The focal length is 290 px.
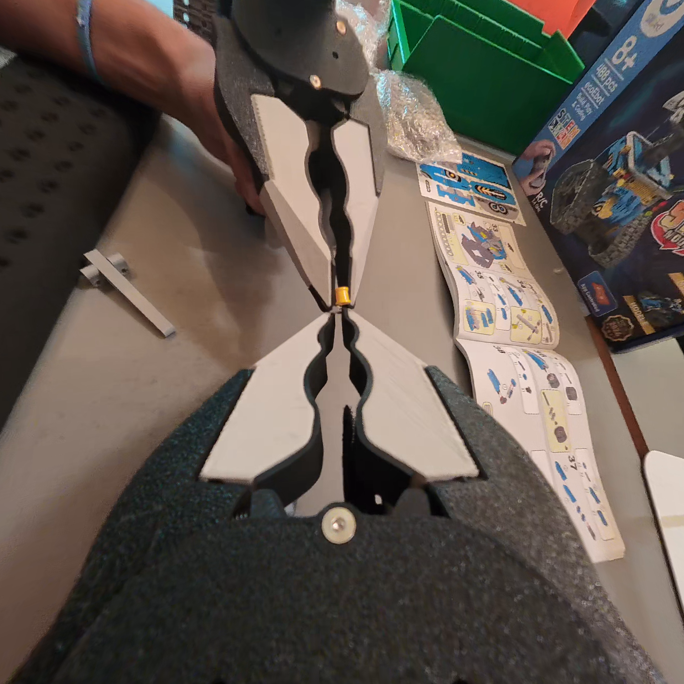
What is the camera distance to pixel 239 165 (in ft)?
0.519

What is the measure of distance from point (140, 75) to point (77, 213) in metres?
0.118

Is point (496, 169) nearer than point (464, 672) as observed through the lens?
No

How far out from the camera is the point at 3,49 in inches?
9.04

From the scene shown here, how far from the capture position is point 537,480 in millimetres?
62

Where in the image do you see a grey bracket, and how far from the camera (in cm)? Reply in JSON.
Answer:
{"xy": [125, 292], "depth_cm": 18.5}

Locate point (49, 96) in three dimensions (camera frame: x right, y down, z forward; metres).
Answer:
(-0.218, -0.183, 0.214)

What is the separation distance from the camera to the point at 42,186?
0.187 m

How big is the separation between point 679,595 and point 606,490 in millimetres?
88

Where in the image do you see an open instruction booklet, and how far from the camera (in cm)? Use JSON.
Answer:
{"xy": [518, 351], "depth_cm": 28.3}

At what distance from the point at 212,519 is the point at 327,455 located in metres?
0.148

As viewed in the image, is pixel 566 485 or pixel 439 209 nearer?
pixel 566 485

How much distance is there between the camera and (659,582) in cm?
23.9

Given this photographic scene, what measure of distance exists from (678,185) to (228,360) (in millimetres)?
445

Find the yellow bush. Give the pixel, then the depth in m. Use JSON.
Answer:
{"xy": [341, 295], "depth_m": 0.146}

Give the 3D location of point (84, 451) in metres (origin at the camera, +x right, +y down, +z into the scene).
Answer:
(-0.140, 0.060, 0.157)

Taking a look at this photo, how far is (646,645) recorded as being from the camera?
0.702 ft

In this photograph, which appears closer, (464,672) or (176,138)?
(464,672)

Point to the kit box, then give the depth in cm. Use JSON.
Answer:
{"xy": [610, 185], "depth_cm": 33.1}

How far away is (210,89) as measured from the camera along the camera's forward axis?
0.174 m

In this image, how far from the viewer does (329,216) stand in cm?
17.5
